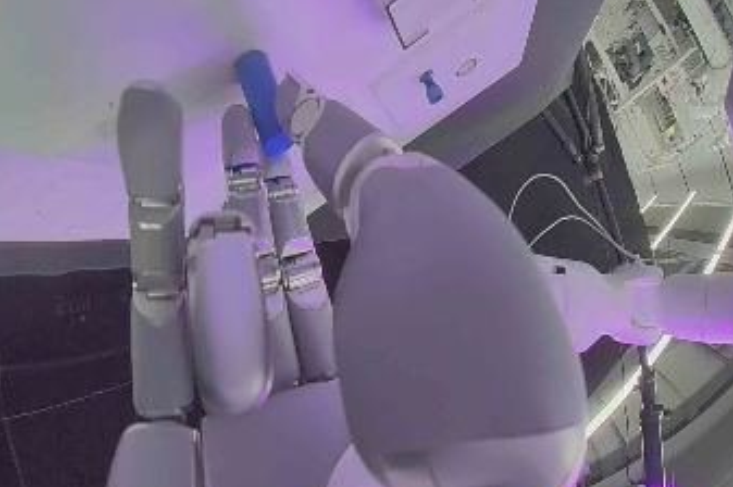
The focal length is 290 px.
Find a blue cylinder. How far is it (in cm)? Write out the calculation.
Pixel: (255, 77)
Opposite edges: (247, 52), (281, 153)
Apparent span = √((281 − 247)² + (153 − 52)²) = 107 px
Real span ≈ 4.6 cm
Depth = focal length × real span ÷ apparent span = 290 × 4.6 ÷ 107 = 12.5 cm
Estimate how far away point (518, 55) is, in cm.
28.7
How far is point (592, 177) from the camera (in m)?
0.593
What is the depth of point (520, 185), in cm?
68.3
